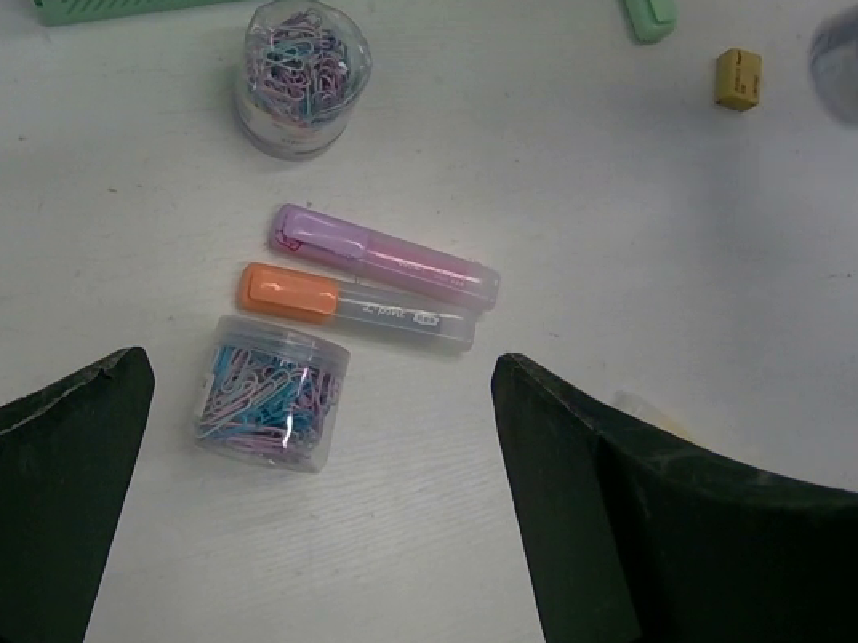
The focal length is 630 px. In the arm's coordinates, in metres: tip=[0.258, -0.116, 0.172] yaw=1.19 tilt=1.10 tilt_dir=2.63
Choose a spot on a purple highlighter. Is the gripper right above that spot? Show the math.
Purple highlighter: at (383, 255)
Where the gripper would land: (265, 389)
Error right in the image ≈ 0.059 m
Error up in the image ≈ 0.067 m
Image right, in the arm's axes = (cos(yaw), sin(yaw)) = (cos(1.19), sin(1.19)) = (0.372, 0.928)
Image up, in the arm's axes = (-sin(yaw), cos(yaw)) = (-0.928, 0.372)
Move = error right × image right + error up × image up = 0.059 × (0.372, 0.928) + 0.067 × (-0.928, 0.372) = (-0.040, 0.080) m
New position = tip + move = (0.258, -0.116) + (-0.040, 0.080) = (0.218, -0.036) m
Distance to move = √((-0.040)² + 0.080²) = 0.089 m
Lined up (within 0.02 m)? 0.089 ≥ 0.02, so no
